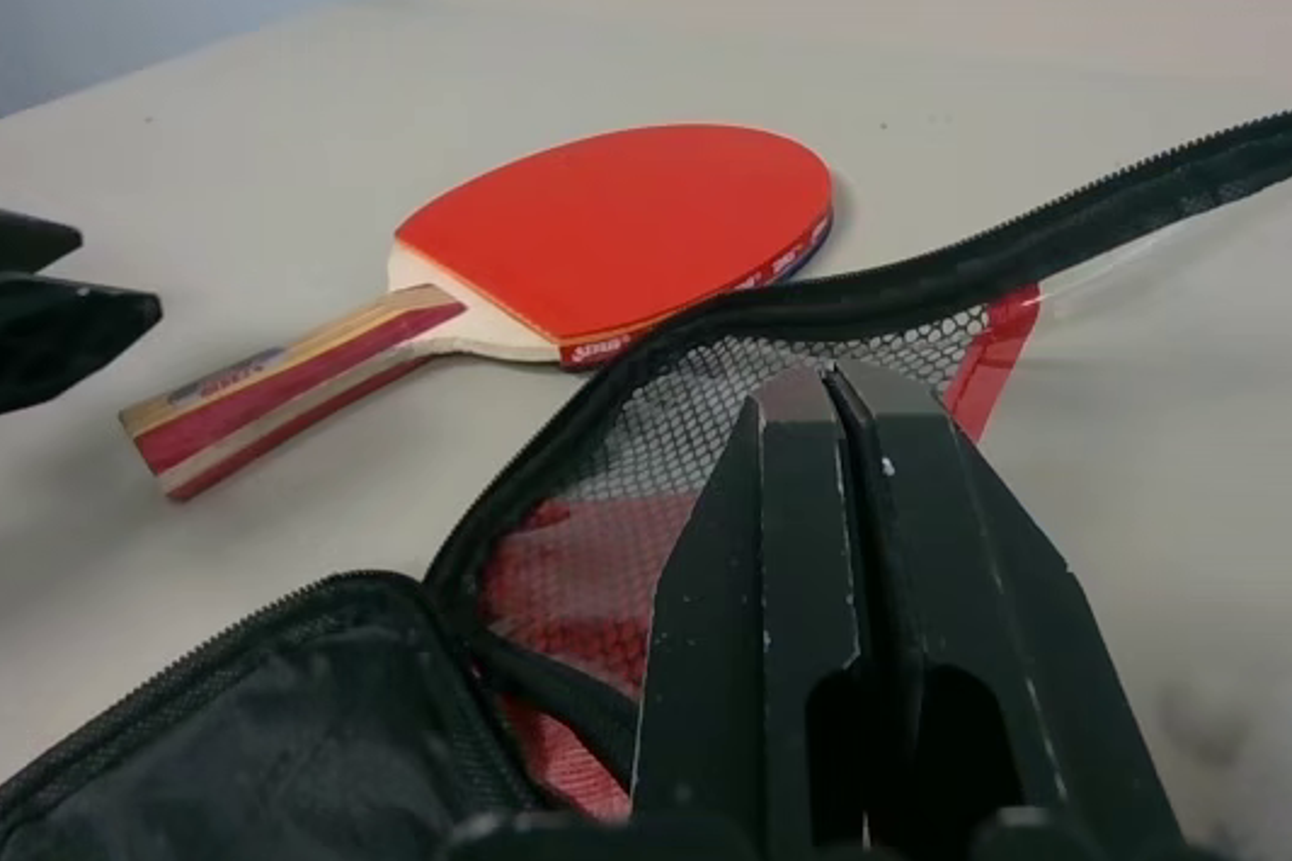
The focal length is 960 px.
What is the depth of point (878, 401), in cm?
8.1
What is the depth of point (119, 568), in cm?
23.2
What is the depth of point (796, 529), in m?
0.068
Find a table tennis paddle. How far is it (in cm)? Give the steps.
Location: (575, 243)
Edges: (129, 433), (817, 157)
Size in the image = sqrt((817 - 129)**2 + (433 - 157)**2) = 741 px
True size ~ 23.2 cm
Distance = focal length * true size / size in the image = 960 * 23.2 / 741 = 30.1 cm
